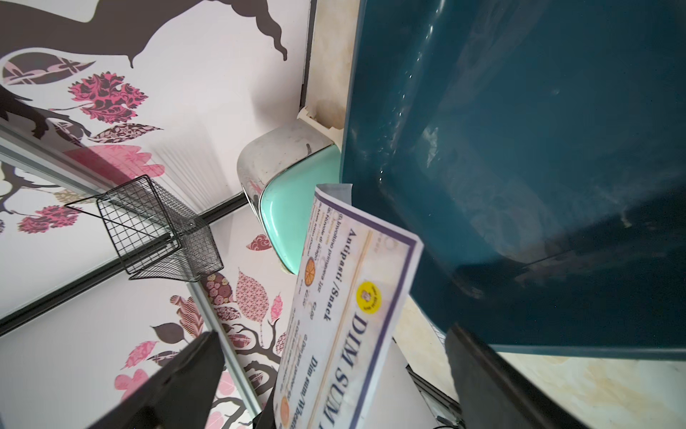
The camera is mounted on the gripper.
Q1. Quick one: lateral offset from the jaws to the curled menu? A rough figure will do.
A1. 11 millimetres to the right.

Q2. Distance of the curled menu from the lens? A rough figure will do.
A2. ~113 millimetres.

